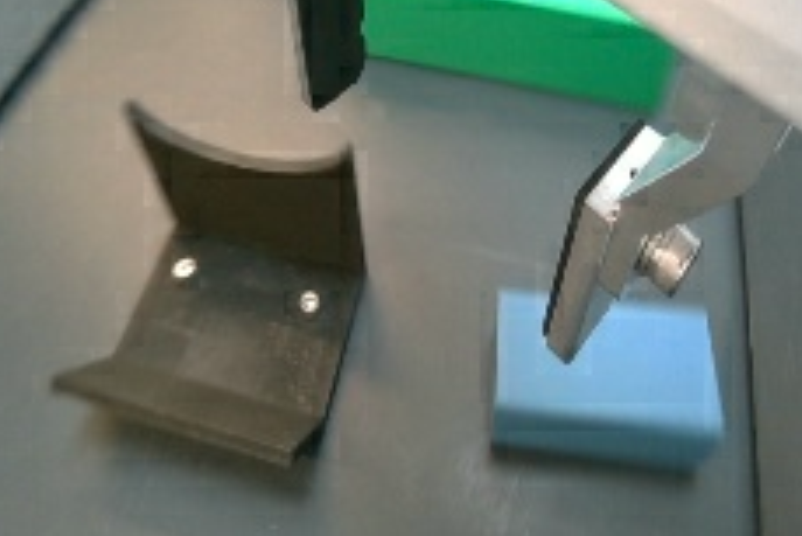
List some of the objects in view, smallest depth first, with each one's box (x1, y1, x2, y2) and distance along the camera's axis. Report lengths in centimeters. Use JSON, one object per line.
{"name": "blue block", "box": [494, 291, 725, 469], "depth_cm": 24.6}
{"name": "black bracket", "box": [53, 105, 364, 466], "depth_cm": 29.2}

